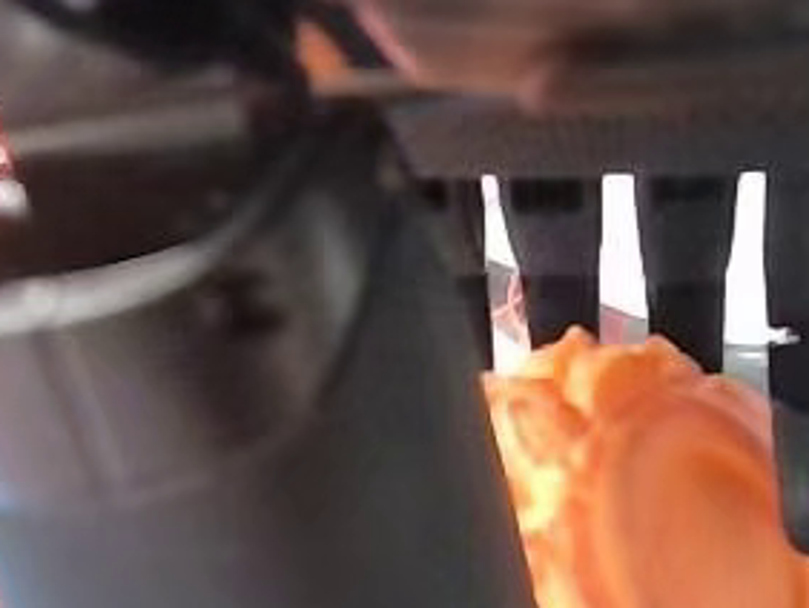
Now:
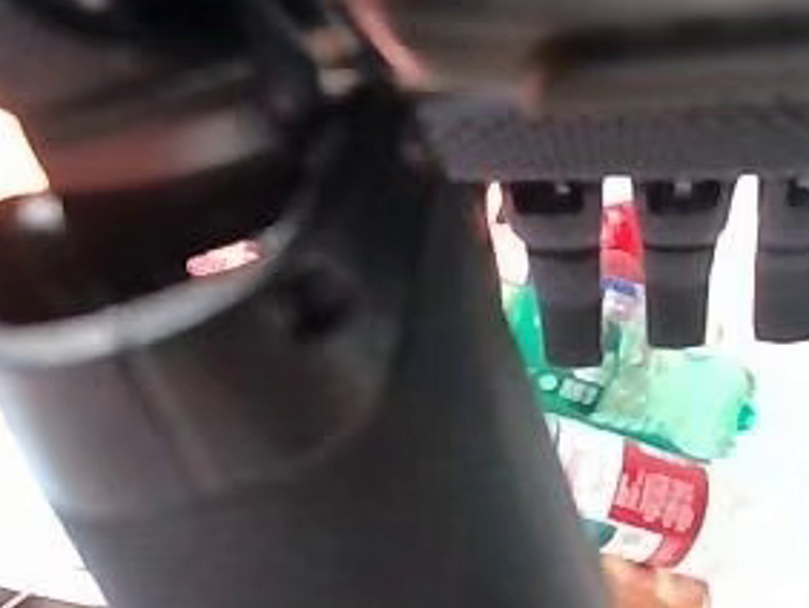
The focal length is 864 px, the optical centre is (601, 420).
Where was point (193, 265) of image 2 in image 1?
moved
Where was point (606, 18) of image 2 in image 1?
on the gripper
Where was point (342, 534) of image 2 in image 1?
on the gripper
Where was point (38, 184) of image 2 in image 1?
on the gripper
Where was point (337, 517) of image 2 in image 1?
on the gripper
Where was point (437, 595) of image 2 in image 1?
on the gripper
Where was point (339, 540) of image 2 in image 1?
on the gripper
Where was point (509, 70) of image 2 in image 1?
on the gripper
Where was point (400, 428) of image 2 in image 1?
on the gripper
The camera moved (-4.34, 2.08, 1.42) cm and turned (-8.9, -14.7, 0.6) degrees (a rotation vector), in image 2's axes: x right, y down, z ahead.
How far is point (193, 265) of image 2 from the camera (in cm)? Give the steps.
Match in image 1: it moved, so can't triangulate
Depth by eye ≈ 5.4 cm
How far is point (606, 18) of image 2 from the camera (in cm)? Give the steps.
Match in image 1: it moves with the camera, so can't triangulate
Depth by eye ≈ 4.8 cm
